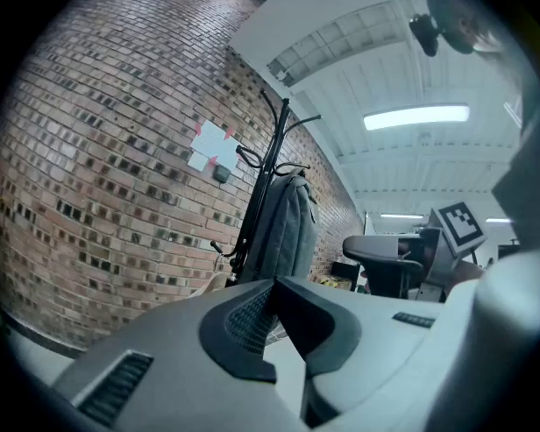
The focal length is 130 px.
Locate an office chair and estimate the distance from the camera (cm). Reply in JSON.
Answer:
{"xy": [386, 256], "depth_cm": 11.9}

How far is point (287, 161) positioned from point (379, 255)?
3.926 ft

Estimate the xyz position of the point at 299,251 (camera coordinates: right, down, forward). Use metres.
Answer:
(0.066, 0.079, 0.287)

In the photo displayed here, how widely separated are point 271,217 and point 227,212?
1.956 ft

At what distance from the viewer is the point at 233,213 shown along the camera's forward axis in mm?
847

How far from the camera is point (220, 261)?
2.613ft

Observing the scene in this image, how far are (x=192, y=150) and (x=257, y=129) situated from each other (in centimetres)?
53.8

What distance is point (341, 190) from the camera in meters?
2.27

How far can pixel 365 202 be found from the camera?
3.18m

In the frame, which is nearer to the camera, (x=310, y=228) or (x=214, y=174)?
(x=310, y=228)

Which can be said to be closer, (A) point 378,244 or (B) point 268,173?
(A) point 378,244

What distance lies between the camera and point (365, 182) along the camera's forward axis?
8.786 feet

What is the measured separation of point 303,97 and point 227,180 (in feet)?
5.18

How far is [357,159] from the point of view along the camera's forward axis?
2.04 metres

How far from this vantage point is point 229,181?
810 millimetres

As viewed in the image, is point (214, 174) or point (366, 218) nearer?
point (214, 174)

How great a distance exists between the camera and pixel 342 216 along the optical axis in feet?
7.70

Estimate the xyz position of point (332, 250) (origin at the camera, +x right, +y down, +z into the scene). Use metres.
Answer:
(1.073, 0.588, 2.097)

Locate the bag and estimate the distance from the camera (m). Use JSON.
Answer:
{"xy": [285, 230], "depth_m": 0.275}
